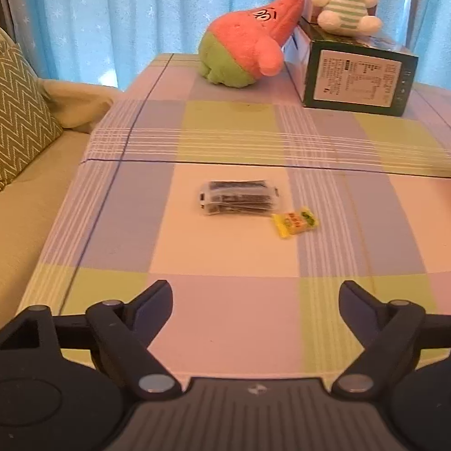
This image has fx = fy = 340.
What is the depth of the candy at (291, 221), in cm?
38.4
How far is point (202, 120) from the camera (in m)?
0.52
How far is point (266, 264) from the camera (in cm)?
33.2
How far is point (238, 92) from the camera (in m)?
0.60
